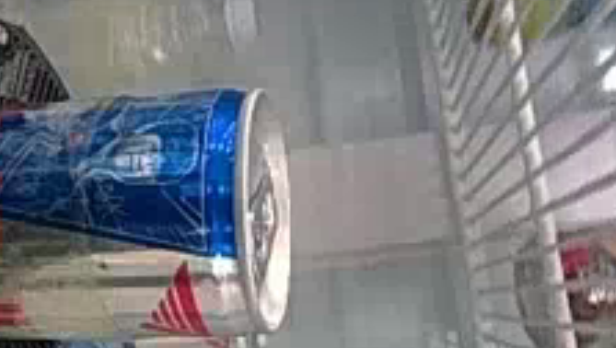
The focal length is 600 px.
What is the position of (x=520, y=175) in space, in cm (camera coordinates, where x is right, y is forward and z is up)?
(15.9, 46.6, -0.2)

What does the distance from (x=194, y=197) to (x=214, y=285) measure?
17mm

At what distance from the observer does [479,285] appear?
43.7 centimetres

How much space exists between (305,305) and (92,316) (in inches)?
14.93

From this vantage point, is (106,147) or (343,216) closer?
(106,147)

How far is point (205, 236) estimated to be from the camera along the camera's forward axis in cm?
10.7

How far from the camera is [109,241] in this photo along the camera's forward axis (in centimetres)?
11.0

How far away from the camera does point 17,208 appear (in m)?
0.11

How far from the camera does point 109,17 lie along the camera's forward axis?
0.35 meters

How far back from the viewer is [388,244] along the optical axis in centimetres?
46.7

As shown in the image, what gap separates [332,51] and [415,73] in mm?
71

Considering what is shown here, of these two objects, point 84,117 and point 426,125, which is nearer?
point 84,117

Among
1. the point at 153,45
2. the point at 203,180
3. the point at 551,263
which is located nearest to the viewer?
the point at 203,180

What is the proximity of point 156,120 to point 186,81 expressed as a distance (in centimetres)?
26.7

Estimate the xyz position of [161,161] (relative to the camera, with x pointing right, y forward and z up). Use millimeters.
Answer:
(-27, 110, 2)

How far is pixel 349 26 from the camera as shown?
1.703 feet

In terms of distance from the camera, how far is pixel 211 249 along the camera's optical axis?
107mm

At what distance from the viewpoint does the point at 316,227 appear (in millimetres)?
475

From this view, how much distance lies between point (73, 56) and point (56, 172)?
26.7 centimetres

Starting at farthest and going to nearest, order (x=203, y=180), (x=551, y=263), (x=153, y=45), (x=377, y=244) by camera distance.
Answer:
(x=377, y=244) → (x=153, y=45) → (x=551, y=263) → (x=203, y=180)

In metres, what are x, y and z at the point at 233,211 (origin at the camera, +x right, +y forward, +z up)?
(-0.014, 0.107, -0.007)

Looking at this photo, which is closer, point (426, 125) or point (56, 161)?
point (56, 161)

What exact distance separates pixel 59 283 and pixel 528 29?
30.8 centimetres
